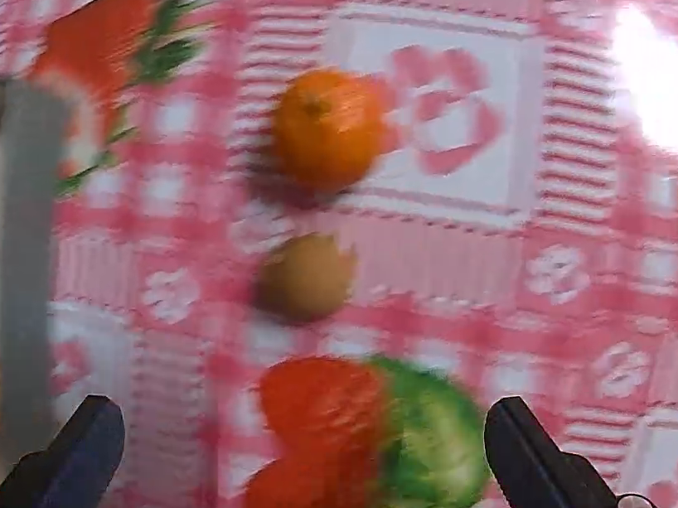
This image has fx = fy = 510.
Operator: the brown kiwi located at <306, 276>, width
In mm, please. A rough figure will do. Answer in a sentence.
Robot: The brown kiwi located at <306, 276> is approximately 28 millimetres in width.
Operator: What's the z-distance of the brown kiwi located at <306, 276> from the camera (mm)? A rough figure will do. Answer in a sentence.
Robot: The image puts the brown kiwi located at <306, 276> at a depth of 141 millimetres.
